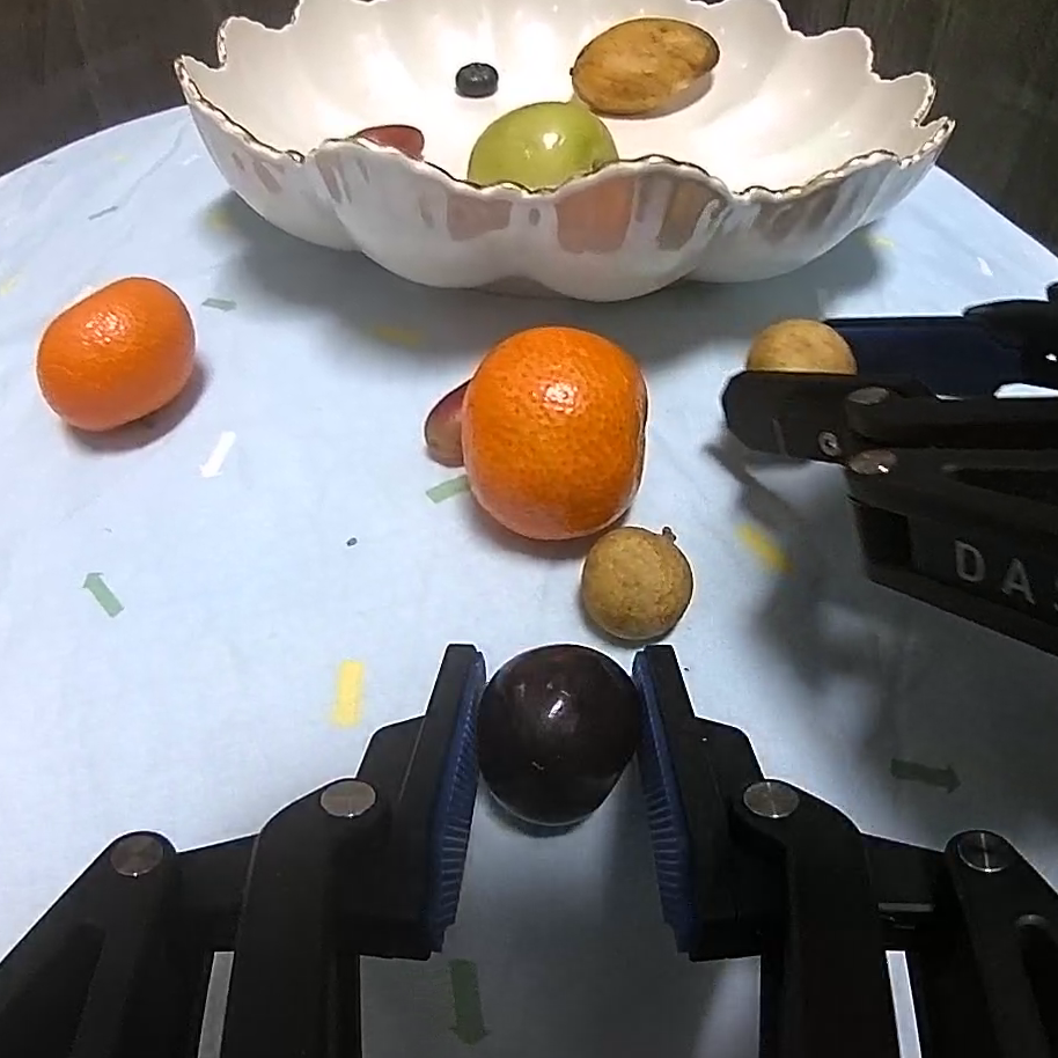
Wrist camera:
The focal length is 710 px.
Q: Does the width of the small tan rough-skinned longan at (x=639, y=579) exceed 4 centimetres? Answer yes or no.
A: no
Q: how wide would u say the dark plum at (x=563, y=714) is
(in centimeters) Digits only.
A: 2.5
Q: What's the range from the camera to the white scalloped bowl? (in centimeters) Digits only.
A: 27.4
